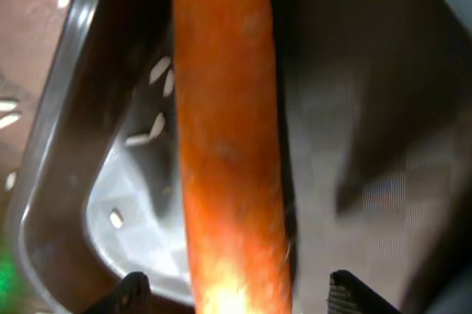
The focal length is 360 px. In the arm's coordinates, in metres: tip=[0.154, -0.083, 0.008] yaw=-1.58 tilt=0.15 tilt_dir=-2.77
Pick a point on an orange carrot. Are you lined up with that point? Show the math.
Orange carrot: pixel (222, 16)
Going straight down, the gripper lands at: (236, 289)
Offset right in the picture ~ -0.003 m
Offset up in the picture ~ 0.067 m
Picture right, in the arm's axes = (cos(yaw), sin(yaw)) = (cos(-1.58), sin(-1.58)) = (-0.009, -1.000)
Picture up, in the arm's axes = (-sin(yaw), cos(yaw)) = (1.000, -0.009)
Move = offset right * picture right + offset up * picture up = -0.003 * (-0.009, -1.000) + 0.067 * (1.000, -0.009) = (0.067, 0.002) m
Goal = tip + move = (0.154, -0.083) + (0.067, 0.002) = (0.221, -0.081) m
Distance to move = sqrt(0.067**2 + 0.002**2) = 0.067 m
Lined up (within 0.02 m)? 0.067 >= 0.02, so no
